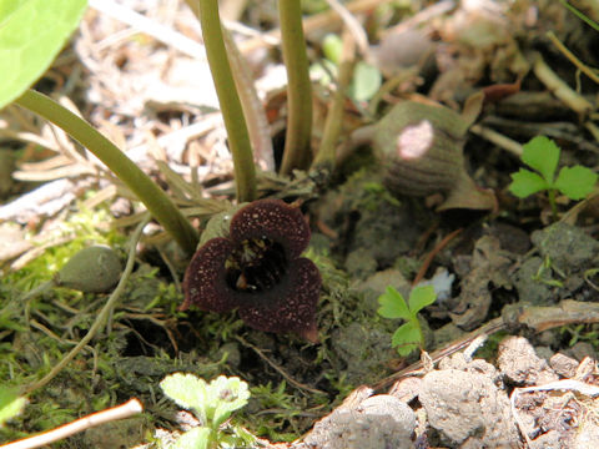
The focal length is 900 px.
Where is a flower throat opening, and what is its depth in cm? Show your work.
Position in the image: (256, 266)
Opposite edges: (227, 280), (283, 252)
Size in the image = √((283 - 227)² + (280 - 252)²) = 63 px
Actual size ≈ 1.3 cm
Depth = focal length × actual size / size in the image = 900 × 1.3 / 63 = 18.6 cm
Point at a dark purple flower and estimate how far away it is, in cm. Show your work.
Position in the image: (258, 271)
Opposite edges: (206, 242), (317, 302)
Size in the image = √((317 - 206)² + (302 - 242)²) = 126 px
Actual size ≈ 2.5 cm
Depth = focal length × actual size / size in the image = 900 × 2.5 / 126 = 17.9 cm
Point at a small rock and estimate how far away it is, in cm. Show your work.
Position in the image: (523, 363)
Opposite edges: (499, 344), (548, 382)
Size in the image = √((548 - 499)² + (382 - 344)²) = 62 px
Actual size ≈ 1.1 cm
Depth = focal length × actual size / size in the image = 900 × 1.1 / 62 = 16.0 cm
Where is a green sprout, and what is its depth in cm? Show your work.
Position in the image: (407, 313)
Opposite edges: (404, 356), (414, 287)
Size in the image = √((414 - 404)² + (356 - 287)²) = 70 px
Actual size ≈ 1.3 cm
Depth = focal length × actual size / size in the image = 900 × 1.3 / 70 = 16.7 cm
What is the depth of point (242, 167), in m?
0.19
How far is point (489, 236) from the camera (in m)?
0.20
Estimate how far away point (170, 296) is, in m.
0.19
